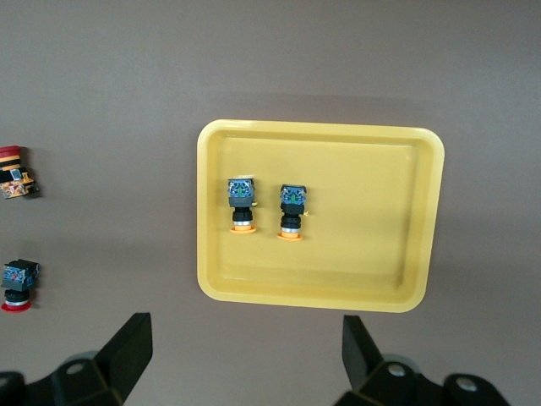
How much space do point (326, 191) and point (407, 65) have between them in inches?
7.93

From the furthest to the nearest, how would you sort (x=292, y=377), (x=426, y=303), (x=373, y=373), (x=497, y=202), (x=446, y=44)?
(x=292, y=377) → (x=426, y=303) → (x=497, y=202) → (x=446, y=44) → (x=373, y=373)

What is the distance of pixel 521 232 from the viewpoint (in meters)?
0.469

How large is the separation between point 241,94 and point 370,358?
1.349 ft

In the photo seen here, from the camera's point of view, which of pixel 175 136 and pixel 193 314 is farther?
pixel 193 314

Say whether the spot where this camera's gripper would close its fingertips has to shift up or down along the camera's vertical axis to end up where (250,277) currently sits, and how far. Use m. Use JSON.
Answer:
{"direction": "down", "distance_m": 0.054}

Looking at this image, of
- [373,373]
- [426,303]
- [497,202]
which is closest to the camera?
[373,373]

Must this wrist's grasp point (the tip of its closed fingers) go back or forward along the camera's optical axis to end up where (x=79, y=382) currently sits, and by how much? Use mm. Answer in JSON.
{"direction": "back", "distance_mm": 65}

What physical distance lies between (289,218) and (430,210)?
0.643ft

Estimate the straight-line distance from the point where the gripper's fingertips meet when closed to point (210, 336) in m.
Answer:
0.412

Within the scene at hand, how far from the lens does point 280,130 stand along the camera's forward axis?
0.443 meters

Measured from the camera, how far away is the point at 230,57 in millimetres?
452

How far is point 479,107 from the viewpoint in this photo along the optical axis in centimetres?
44.2

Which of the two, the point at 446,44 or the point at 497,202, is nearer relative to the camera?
the point at 446,44

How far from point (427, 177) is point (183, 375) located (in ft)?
1.645

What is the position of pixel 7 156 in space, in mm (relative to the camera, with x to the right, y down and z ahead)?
(-383, -68, 468)

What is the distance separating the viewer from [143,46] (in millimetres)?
457

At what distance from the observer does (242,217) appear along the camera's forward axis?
1.507ft

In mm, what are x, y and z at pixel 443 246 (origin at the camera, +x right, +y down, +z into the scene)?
(252, 62, 480)

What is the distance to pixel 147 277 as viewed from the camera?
1.714ft

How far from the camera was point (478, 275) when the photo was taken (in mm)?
485

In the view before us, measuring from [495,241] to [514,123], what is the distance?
0.168 metres

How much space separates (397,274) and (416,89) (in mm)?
268

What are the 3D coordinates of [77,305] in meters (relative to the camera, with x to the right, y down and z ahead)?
(-0.326, 0.169, 0.541)

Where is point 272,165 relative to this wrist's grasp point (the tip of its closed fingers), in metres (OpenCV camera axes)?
(0.011, -0.116, 0.313)

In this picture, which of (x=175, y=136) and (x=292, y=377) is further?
(x=292, y=377)

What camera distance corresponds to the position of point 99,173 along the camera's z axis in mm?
495
